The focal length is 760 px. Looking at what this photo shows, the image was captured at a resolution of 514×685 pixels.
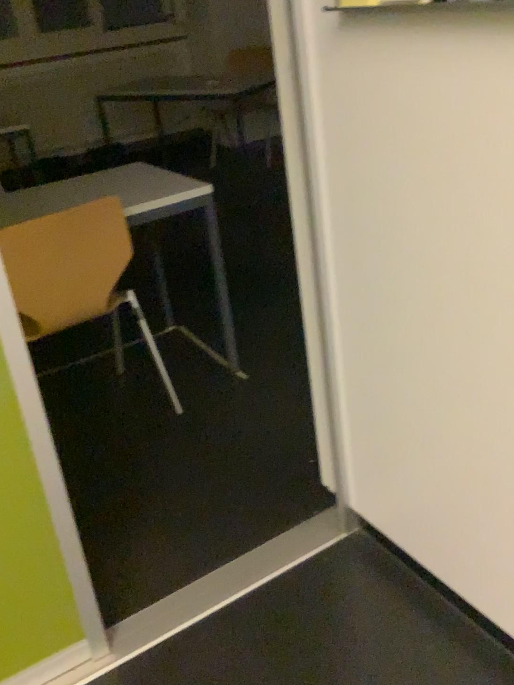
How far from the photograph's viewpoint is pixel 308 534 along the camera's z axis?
2042 mm

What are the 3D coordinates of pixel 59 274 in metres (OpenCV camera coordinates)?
(-0.59, -0.20, 2.27)

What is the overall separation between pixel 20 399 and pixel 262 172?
3519 mm

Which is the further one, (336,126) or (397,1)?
(336,126)

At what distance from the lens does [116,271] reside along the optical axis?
97.4 inches

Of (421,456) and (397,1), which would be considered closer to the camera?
(397,1)

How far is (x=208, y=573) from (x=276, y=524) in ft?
0.80

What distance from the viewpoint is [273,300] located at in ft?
11.2

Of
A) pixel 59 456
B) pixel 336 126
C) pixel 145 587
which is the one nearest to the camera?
pixel 336 126

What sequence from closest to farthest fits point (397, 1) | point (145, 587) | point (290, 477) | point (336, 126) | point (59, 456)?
point (397, 1)
point (336, 126)
point (145, 587)
point (290, 477)
point (59, 456)

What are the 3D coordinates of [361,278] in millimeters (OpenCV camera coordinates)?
(226, -138, 1630)

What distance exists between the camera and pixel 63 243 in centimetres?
228

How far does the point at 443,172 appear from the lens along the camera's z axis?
1.28 m

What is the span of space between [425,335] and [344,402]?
1.34ft

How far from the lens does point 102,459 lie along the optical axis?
2478mm

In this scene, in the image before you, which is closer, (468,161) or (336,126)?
(468,161)

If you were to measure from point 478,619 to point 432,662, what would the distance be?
0.47 ft

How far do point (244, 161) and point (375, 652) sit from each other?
3.67 meters

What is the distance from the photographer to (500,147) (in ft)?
3.75

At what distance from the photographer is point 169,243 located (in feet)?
12.3

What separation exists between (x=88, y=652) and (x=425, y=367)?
980 mm

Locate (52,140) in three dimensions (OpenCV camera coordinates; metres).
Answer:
(-1.13, -1.11, 4.16)

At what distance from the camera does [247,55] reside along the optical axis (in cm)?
463
